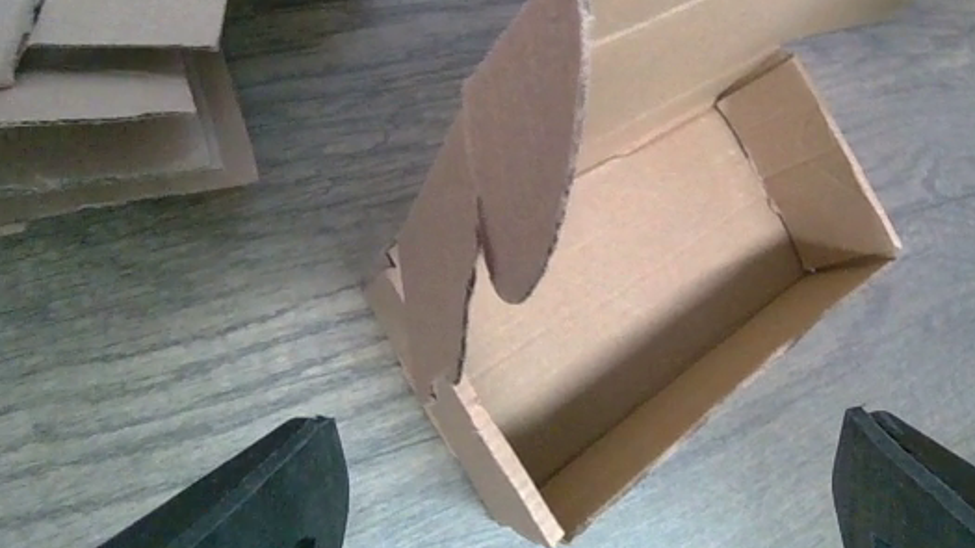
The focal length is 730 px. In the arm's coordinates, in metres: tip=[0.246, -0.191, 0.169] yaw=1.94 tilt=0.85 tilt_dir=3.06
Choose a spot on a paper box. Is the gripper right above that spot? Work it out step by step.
Paper box: at (647, 208)
Going straight down, the gripper lands at: (371, 440)
Gap right in the picture ≈ 0.104 m
Gap up in the picture ≈ 0.088 m
Picture right, in the arm's axes = (cos(yaw), sin(yaw)) = (cos(1.94), sin(1.94)) = (-0.361, 0.933)
Picture up, in the arm's axes = (-sin(yaw), cos(yaw)) = (-0.933, -0.361)
Move = gap right · picture right + gap up · picture up = 0.104 · (-0.361, 0.933) + 0.088 · (-0.933, -0.361) = (-0.120, 0.065) m
Target = tip + move = (0.246, -0.191) + (-0.120, 0.065) = (0.126, -0.126) m
Distance to move = √((-0.120)² + 0.065²) = 0.136 m
Lined up (within 0.02 m)? 0.136 ≥ 0.02, so no
